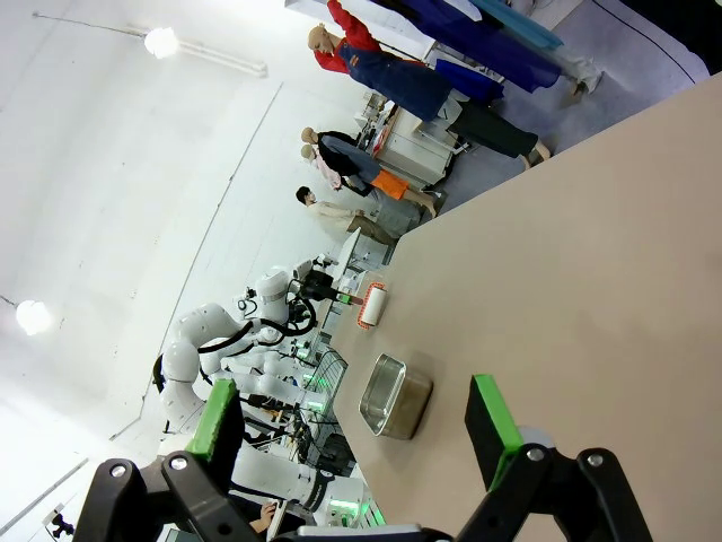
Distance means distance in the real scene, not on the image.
Q1. Distance between the spot at (588, 403) and the spot at (430, 169) please
Answer in a sentence.
A1. I get 4.27 m.

Q2. Of the two, the spot at (430, 169) and the spot at (398, 285), which is closest to the camera? Answer in a sentence.
A2. The spot at (398, 285) is nearer.

Q3. Which of these two is further from the camera: the spot at (139, 159), the spot at (588, 403)? Tell me briefly.
A3. Probably the spot at (139, 159).

Q4. how far away is the spot at (443, 283) from the spot at (139, 159)
Answer in a sentence.
A4. I'd say 4.42 m.

Q5. Let me check the distance from the spot at (14, 318) to the spot at (103, 309). Answer in a sentence.
A5. That's roughly 1.25 m.

Q6. Are the camera and the spot at (103, 309) less than 2 m apart? Write 1 for yes and 0 for no.
A6. 0

Q7. Find the distance between the spot at (14, 318) and the camera. Tell me briefly.
A7. Roughly 3.56 m.

Q8. So how far away from us is the spot at (443, 283) in this picture? Tell me briefly.
A8. Close to 0.77 m.

